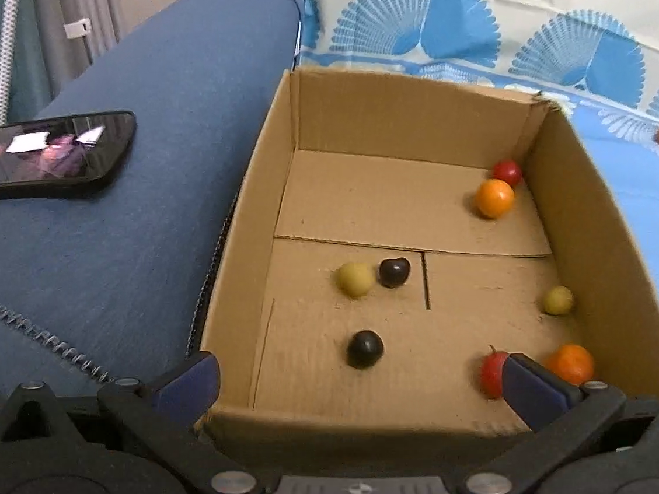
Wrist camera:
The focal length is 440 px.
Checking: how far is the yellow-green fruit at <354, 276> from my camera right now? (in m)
0.351 m
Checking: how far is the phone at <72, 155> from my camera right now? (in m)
0.228 m
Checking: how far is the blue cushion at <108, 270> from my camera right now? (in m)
0.220 m
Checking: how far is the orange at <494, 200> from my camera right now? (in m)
0.414 m
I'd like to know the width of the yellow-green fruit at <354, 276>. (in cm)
3.0 cm
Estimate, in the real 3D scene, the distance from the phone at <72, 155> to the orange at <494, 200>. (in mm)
366 mm
